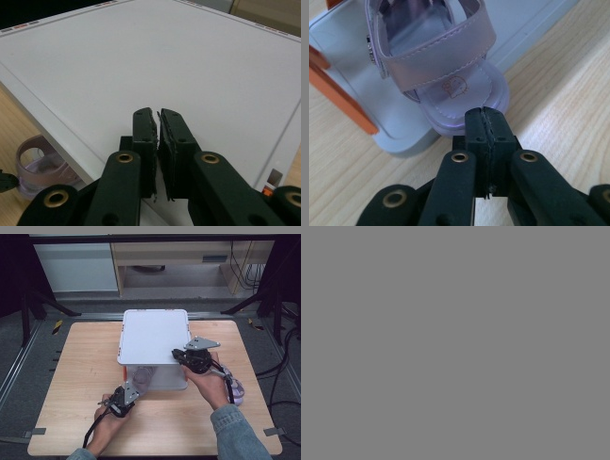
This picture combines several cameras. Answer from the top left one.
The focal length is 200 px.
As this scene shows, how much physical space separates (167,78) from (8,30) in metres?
0.154

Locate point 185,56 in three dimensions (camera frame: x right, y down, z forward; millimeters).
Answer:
(31, -51, 184)

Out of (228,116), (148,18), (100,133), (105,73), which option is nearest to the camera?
(100,133)

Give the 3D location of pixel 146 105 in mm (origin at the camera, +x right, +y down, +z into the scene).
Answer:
(-3, -5, 125)

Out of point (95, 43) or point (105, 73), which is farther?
point (95, 43)

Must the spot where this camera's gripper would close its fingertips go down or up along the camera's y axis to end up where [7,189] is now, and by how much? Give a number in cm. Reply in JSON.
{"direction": "down", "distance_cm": 7.3}

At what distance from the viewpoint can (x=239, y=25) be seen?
237 millimetres

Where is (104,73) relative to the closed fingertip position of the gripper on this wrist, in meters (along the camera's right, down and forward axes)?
(-0.036, -0.039, 0.040)

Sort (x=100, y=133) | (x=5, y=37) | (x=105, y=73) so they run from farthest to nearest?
(x=5, y=37) → (x=105, y=73) → (x=100, y=133)

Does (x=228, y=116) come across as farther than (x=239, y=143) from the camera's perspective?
Yes

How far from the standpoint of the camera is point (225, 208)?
5.1 centimetres

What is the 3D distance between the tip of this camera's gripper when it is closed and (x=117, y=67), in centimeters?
7.2

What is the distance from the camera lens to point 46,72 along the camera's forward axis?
141mm

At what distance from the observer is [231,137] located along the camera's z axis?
10.7cm

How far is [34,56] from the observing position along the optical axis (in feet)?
0.518

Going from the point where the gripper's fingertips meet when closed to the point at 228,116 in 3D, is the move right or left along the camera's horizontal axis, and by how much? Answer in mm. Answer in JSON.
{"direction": "right", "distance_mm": 45}

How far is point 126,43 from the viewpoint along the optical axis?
188 millimetres

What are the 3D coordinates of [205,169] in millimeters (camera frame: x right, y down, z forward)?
(17, 18, 66)

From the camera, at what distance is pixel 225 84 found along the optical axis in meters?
0.159

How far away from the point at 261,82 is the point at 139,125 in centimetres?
12.4

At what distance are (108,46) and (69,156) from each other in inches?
4.83

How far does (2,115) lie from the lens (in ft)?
1.064

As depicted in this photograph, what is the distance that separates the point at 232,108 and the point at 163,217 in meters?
0.083

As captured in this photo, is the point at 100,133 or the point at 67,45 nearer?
the point at 100,133

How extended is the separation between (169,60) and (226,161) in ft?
0.402

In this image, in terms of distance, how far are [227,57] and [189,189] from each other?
0.145m

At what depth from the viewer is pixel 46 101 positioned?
0.112 m
